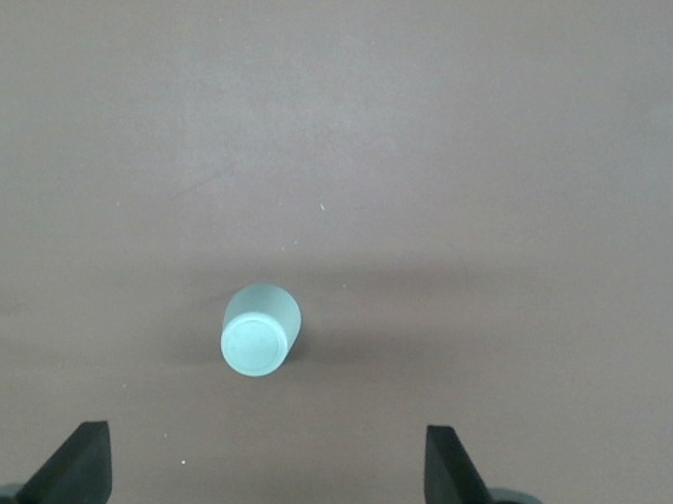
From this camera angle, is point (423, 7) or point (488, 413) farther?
point (488, 413)

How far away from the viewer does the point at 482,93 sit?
510mm

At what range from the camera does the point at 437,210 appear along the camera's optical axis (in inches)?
20.62

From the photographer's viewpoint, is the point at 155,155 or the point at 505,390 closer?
the point at 155,155

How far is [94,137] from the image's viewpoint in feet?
1.630

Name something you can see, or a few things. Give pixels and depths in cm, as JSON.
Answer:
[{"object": "mint cup", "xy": [260, 332], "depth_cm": 44.2}]

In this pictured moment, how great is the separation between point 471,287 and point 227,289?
0.792ft

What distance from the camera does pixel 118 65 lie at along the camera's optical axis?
0.489 metres

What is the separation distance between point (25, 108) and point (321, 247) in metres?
0.313

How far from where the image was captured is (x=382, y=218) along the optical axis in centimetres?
52.2

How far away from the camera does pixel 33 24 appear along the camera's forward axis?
479 millimetres

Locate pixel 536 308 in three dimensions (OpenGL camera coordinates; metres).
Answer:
(0.199, -0.056, -0.542)

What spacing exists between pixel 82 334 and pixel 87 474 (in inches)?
17.15

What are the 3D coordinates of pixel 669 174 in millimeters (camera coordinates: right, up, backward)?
(322, 75, -530)

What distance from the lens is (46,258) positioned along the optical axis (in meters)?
0.511

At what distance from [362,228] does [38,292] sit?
0.328 metres

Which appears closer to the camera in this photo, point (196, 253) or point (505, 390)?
point (196, 253)

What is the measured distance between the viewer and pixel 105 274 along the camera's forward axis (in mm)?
516
